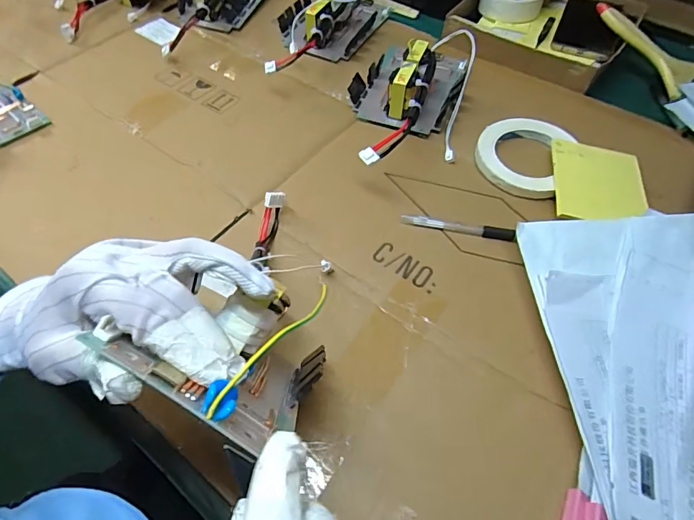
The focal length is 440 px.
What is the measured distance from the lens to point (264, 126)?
20.52 inches

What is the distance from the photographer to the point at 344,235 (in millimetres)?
437

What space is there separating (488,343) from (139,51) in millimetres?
616

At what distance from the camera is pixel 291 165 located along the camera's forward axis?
488 millimetres

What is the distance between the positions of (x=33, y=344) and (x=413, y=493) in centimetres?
25.4

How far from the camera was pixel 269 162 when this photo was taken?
0.485 m

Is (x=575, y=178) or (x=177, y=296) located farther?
(x=575, y=178)

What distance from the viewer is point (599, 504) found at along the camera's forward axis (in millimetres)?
299

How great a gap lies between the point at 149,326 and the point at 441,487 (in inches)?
9.09

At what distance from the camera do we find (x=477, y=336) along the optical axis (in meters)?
0.382

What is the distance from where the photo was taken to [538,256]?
40.2cm

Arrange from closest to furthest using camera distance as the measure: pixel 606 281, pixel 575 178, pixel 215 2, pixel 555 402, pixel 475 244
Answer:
pixel 555 402 < pixel 606 281 < pixel 475 244 < pixel 575 178 < pixel 215 2

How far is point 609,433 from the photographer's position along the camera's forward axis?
321mm

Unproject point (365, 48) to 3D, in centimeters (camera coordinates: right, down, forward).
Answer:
(2.6, -30.8, 62.6)

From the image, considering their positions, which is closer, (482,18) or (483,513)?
(483,513)

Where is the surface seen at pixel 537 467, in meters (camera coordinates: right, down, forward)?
(0.133, 0.146, 0.321)

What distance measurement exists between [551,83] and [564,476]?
0.480 metres

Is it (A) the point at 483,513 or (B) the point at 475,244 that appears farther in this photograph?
(B) the point at 475,244

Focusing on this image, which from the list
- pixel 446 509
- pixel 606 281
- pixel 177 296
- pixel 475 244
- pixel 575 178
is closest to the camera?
pixel 177 296

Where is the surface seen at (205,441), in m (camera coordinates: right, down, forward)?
(-0.105, 0.134, 0.321)

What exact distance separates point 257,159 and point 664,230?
0.402 metres

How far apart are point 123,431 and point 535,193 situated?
0.930 metres

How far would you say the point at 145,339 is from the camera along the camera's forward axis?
0.663 ft
